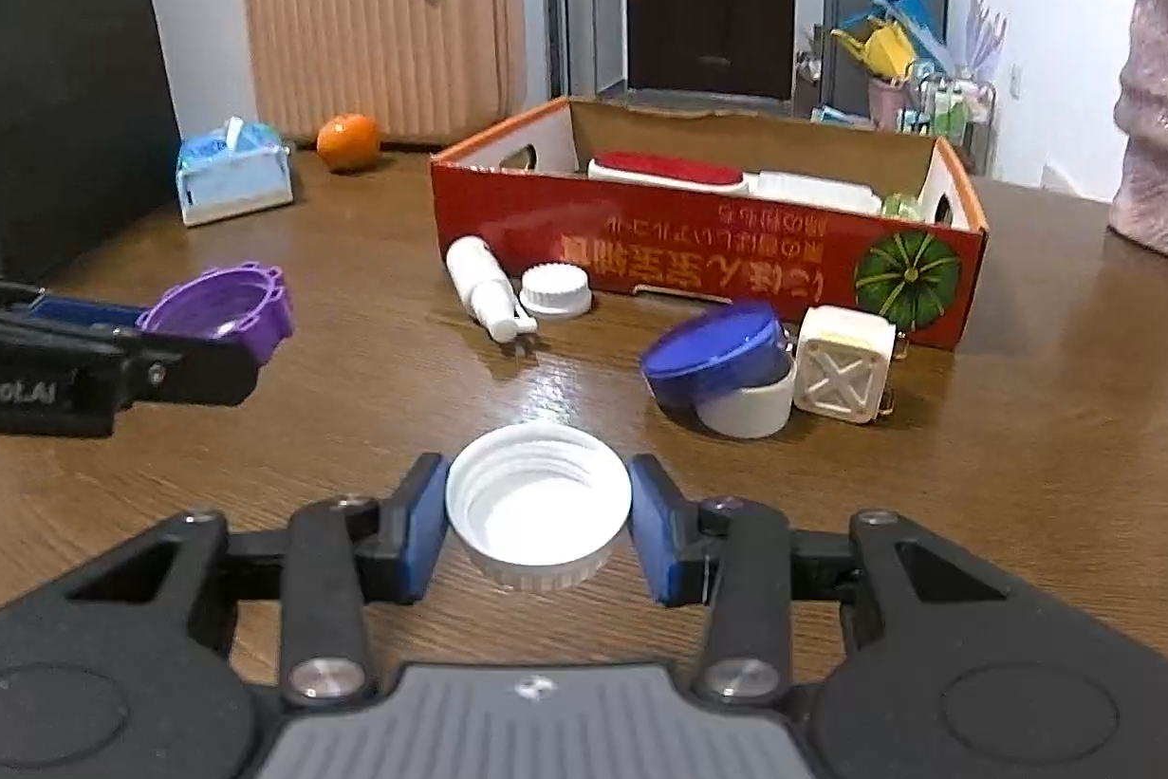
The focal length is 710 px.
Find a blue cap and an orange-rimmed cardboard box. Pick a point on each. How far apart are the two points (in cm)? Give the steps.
Blue cap: pixel (728, 349), depth ≈ 28.7 cm
Orange-rimmed cardboard box: pixel (512, 187), depth ≈ 41.1 cm
Offset across the image ≈ 12.8 cm
Depth offset = 41.1 - 28.7 = 12.4 cm
Straight-line distance = √(offset across the image² + depth offset²) = √(12.8² + 12.4²) = 17.8 cm
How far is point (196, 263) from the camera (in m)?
0.50
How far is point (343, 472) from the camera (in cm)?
28.3
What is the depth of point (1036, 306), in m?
0.39
